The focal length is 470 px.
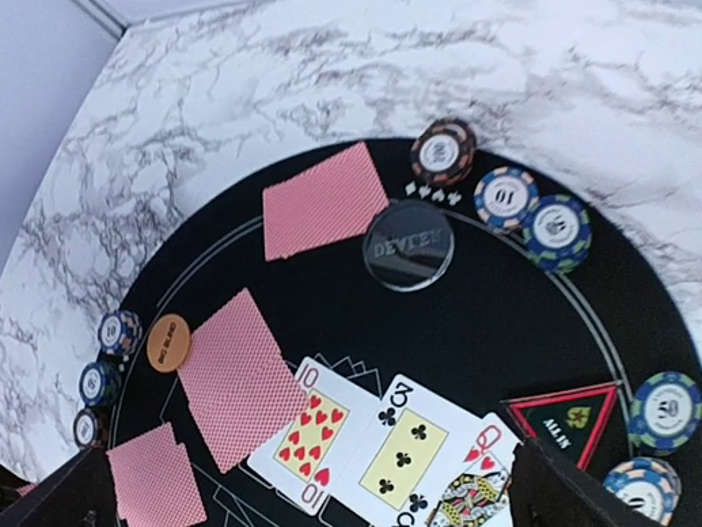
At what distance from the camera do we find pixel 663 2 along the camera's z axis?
28.4 cm

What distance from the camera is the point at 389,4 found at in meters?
0.397

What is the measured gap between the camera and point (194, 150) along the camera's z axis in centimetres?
43.5

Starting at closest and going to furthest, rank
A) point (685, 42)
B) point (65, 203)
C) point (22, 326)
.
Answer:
point (685, 42) < point (22, 326) < point (65, 203)

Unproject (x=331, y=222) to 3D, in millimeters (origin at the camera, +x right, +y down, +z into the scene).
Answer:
(-14, -30, 337)

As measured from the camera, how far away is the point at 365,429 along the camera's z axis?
0.909 feet

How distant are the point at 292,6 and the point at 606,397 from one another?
469mm

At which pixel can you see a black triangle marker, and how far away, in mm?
[565,414], 234 mm

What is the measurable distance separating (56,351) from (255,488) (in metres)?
0.294

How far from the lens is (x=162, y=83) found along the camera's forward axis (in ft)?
1.666

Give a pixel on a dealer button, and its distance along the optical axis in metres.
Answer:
(409, 245), 0.300 metres

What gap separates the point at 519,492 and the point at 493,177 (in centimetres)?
22.2

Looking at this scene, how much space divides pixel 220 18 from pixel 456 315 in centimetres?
46.2

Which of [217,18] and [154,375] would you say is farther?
[217,18]

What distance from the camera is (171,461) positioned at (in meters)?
0.323

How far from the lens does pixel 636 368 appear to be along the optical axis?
0.226 metres

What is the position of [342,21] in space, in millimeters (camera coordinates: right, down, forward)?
(-4, -235, 414)

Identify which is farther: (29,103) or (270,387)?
(29,103)

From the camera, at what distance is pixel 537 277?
10.49 inches
